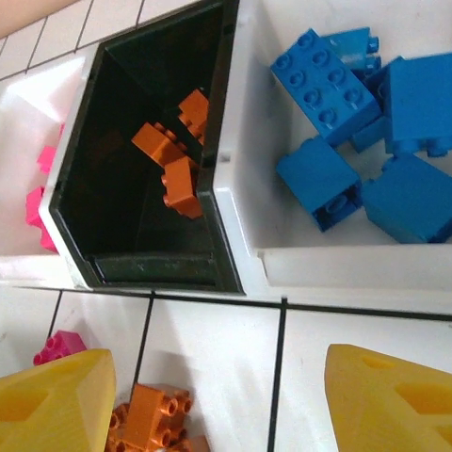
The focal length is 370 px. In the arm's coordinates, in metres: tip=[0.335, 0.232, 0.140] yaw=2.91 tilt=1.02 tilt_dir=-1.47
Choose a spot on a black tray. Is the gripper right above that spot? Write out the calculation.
Black tray: pixel (154, 268)
Where the gripper would land: (334, 392)
Error right in the picture ≈ -0.087 m
Error up in the picture ≈ 0.073 m
Picture right, in the arm's axes = (cos(yaw), sin(yaw)) = (cos(2.91), sin(2.91)) = (-0.973, 0.230)
Picture up, in the arm's axes = (-sin(yaw), cos(yaw)) = (-0.230, -0.973)
Move = error right × picture right + error up × picture up = -0.087 × (-0.973, 0.230) + 0.073 × (-0.230, -0.973) = (0.068, -0.091) m
New position = tip + move = (0.335, 0.232) + (0.068, -0.091) = (0.403, 0.141) m
Distance to move = √(0.068² + (-0.091)²) = 0.114 m
Lined up (within 0.02 m)? 0.114 ≥ 0.02, so no
